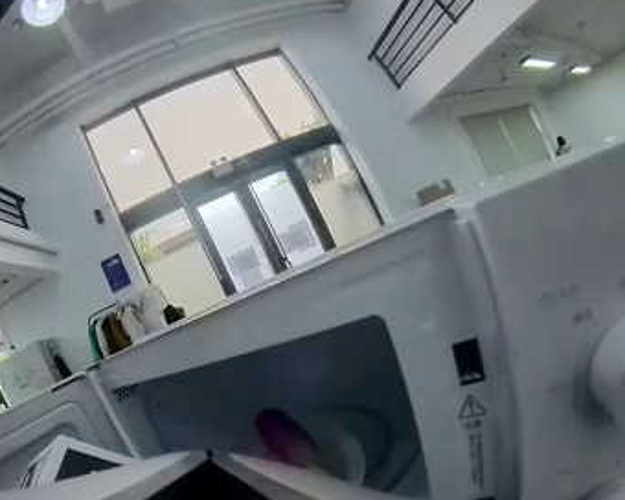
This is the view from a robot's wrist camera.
Query: How much depth separates the point at (113, 234) from the point at (403, 92)? In centimetres, please. A rough figure will do. Answer in JSON.
Result: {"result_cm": 140}
Query: Which is the far one, the point at (410, 122) or the point at (92, 221)? Answer in JSON.
Result: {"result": "point at (410, 122)"}
Query: Tell me: the point at (458, 344) or the point at (252, 76), which is nearer the camera? Answer in JSON.
Result: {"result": "point at (458, 344)"}
Query: What is the direct line distance between the point at (458, 344) and the point at (252, 76)? In centimetres, please. A rough figure will do. Answer in JSON.
Result: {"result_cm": 511}
Query: Give the depth of the point at (296, 166) relative to the camera. In centimetres, please. A rough figure will do. Answer in JSON.
Result: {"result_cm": 420}
